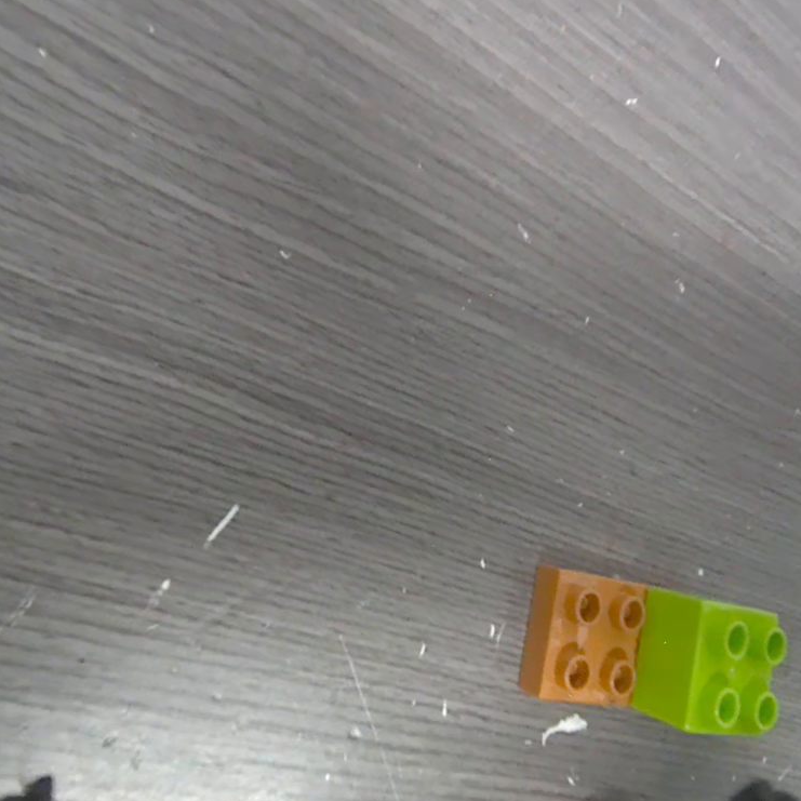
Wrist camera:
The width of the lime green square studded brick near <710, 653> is 38 mm.
